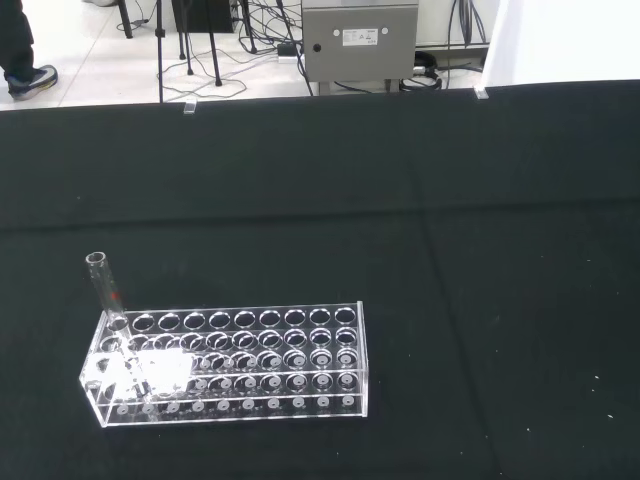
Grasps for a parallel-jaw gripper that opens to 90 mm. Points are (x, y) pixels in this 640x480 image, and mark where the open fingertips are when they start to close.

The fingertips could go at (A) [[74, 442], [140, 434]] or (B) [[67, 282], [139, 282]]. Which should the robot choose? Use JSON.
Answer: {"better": "B", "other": "misses"}

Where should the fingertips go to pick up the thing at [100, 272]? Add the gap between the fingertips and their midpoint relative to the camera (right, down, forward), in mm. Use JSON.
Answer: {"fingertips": [[69, 293], [133, 287]], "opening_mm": 54, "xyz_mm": [-192, 44, 534]}

